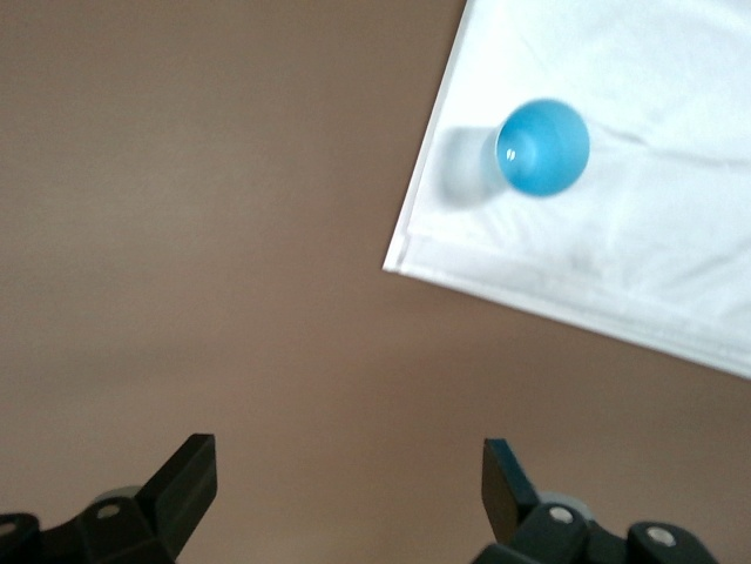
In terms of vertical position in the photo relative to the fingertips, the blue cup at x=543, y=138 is further up.
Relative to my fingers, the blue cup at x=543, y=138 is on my right.
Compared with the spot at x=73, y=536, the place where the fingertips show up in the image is higher.
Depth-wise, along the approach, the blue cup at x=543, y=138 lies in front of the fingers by 252 mm.
